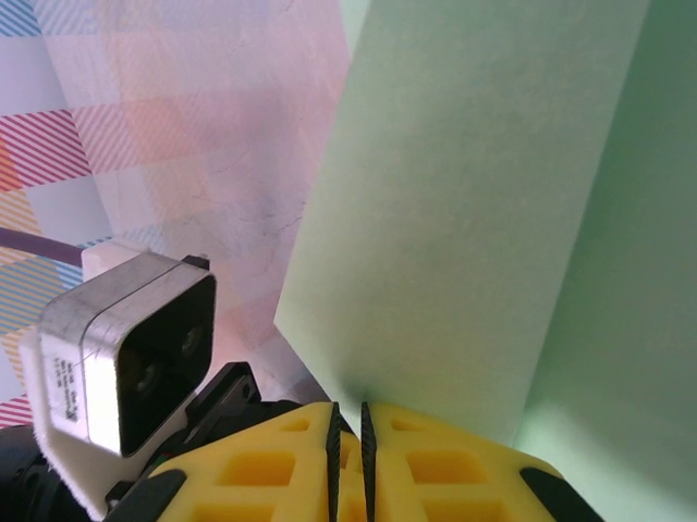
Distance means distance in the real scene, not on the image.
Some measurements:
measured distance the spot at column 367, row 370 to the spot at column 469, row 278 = 30mm
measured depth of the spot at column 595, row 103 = 63mm
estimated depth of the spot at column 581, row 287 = 77mm
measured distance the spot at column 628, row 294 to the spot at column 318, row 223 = 57mm
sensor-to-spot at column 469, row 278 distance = 78mm
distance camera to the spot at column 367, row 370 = 90mm
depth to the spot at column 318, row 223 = 89mm
